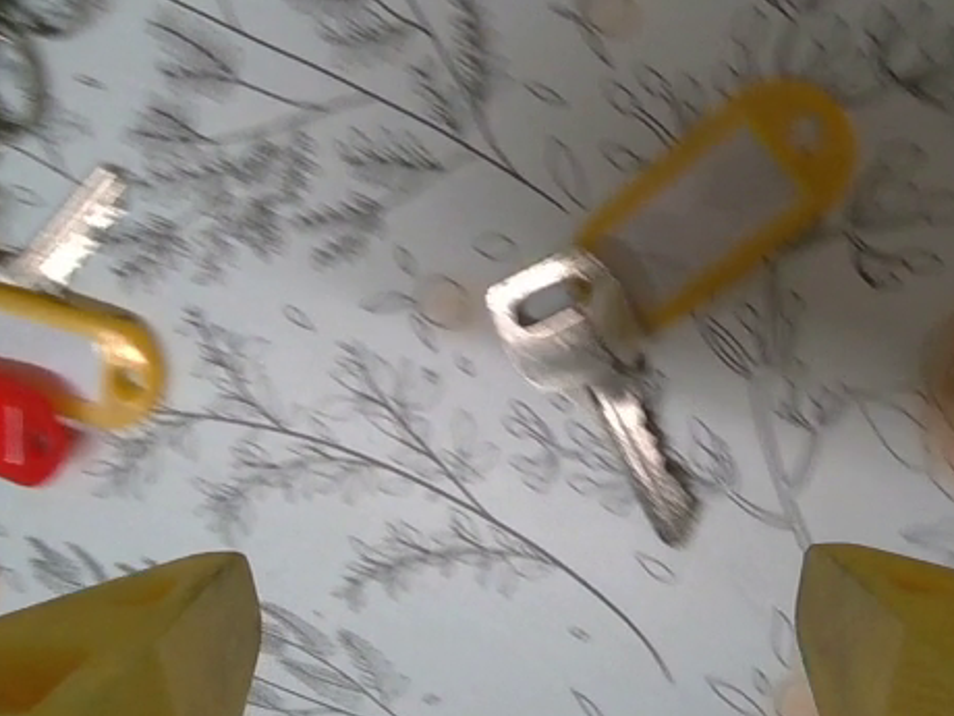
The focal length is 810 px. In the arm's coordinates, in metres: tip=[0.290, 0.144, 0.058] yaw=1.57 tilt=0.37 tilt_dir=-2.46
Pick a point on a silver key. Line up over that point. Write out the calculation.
Silver key: at (565, 324)
Where the gripper would land: (590, 444)
Gap right in the picture: about -0.004 m
Gap up in the picture: about 0.021 m
Picture right, in the arm's axes = (cos(yaw), sin(yaw)) = (cos(1.57), sin(1.57)) = (0.001, 1.000)
Picture up, in the arm's axes = (-sin(yaw), cos(yaw)) = (-1.000, 0.001)
Move = gap right * picture right + gap up * picture up = -0.004 * (0.001, 1.000) + 0.021 * (-1.000, 0.001) = (-0.021, -0.004) m
Goal = tip + move = (0.290, 0.144) + (-0.021, -0.004) = (0.269, 0.140) m
Distance to move = sqrt((-0.021)^2 + (-0.004)^2) = 0.021 m
Lined up already (within 0.02 m)? 0.021 >= 0.02, so no
